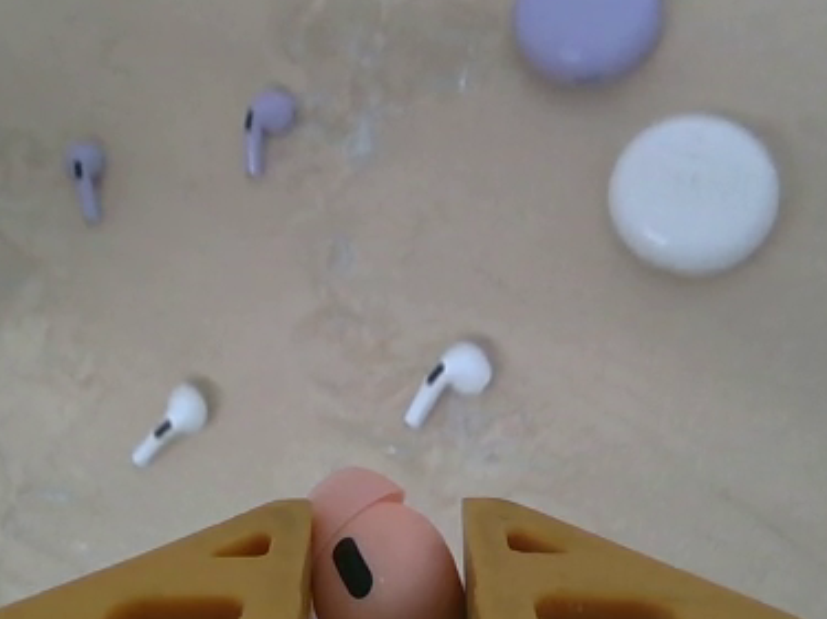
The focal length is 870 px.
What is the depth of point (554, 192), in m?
0.291
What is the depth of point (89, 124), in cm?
35.4
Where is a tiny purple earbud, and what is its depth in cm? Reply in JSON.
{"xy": [272, 111], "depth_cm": 32.1}
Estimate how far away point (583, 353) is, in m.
0.272
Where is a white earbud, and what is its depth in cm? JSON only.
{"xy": [464, 371], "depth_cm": 26.9}
